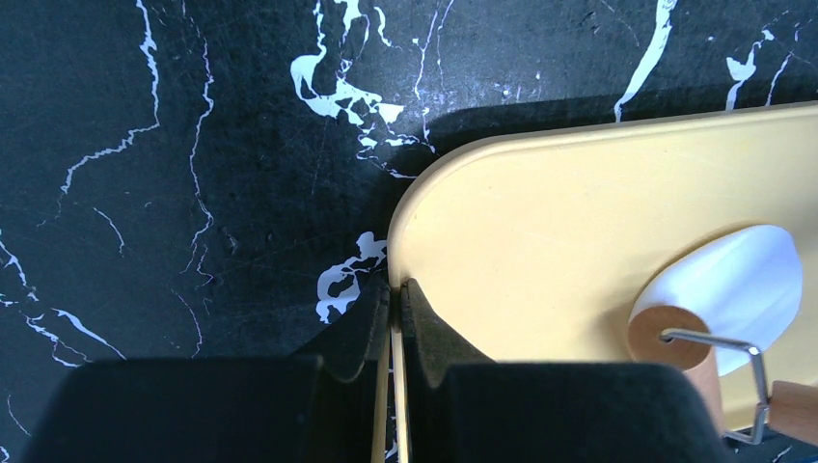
If this photo were printed and then turned round through a full circle, which side would the wooden rolling pin located at <686, 354> be on, left or right?
A) right B) left
A
If the yellow tray located at <546, 217> slid sideways at a constant speed, which way, left or right, would get it out of the photo sooner?
A) right B) left
A
To put the yellow tray located at <546, 217> at the image centre by sliding the object itself, should it move right or left?
A) right B) left
B
